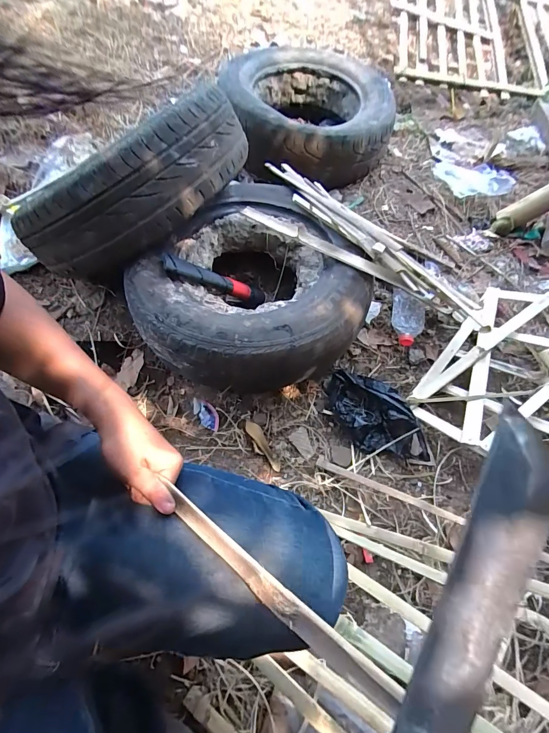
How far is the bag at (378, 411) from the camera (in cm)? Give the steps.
Edge pixels: (340, 368), (418, 463)
Real span ≈ 27.4 cm
Span in pixels = √((418 - 340)² + (463 - 368)²) = 123 px
Focal length ≈ 370 px
Distance from the camera = focal length × real span / span in pixels = 370 × 27.4 / 123 = 82.4 cm
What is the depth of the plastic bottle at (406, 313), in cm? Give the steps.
Edge pixels: (407, 292), (403, 346)
Real span ≈ 14.5 cm
Span in pixels = √((407 - 403)² + (346 - 292)²) = 54 px
Distance from the camera = focal length × real span / span in pixels = 370 × 14.5 / 54 = 99.4 cm
